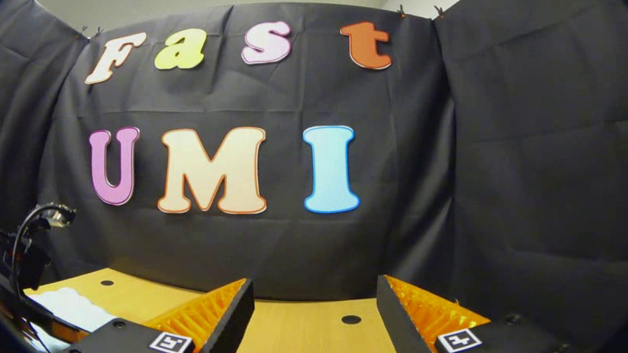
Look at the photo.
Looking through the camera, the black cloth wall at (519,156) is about 54.0cm away.
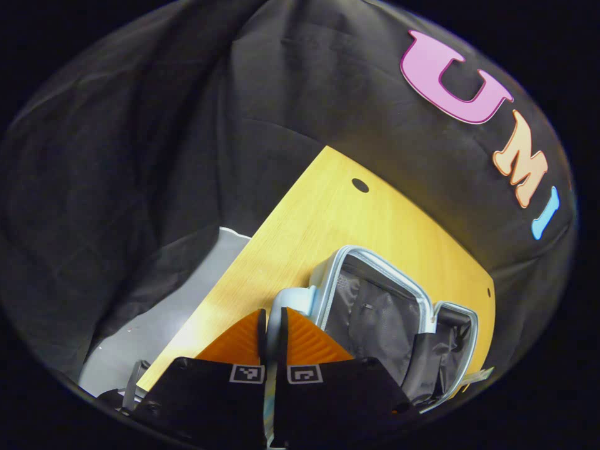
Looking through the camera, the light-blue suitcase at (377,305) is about 25.0cm away.
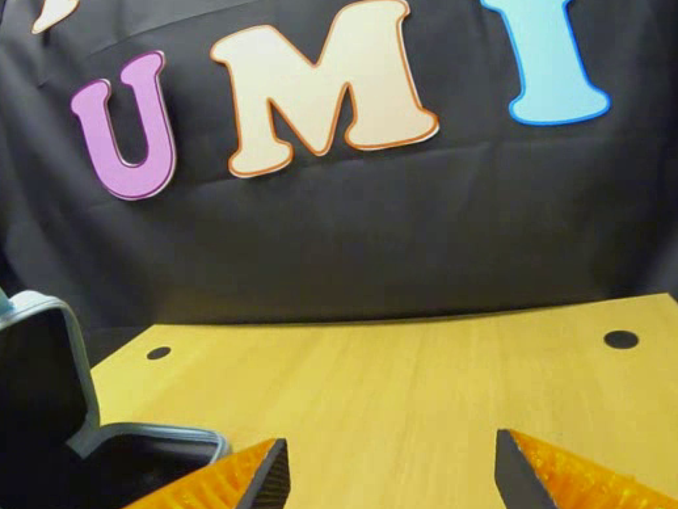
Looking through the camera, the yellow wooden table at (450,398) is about 48.3cm away.
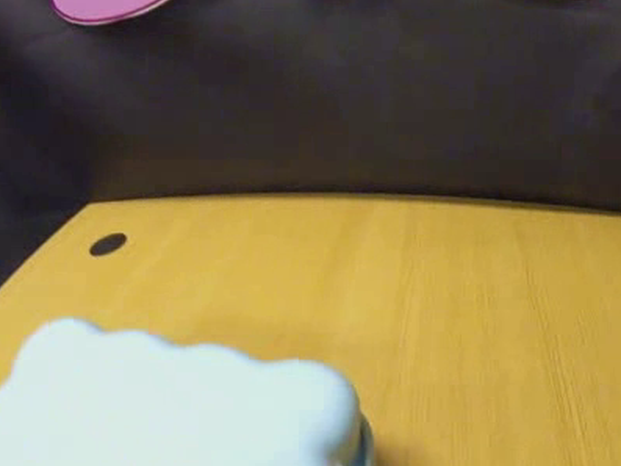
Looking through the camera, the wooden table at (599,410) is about 31.0cm away.
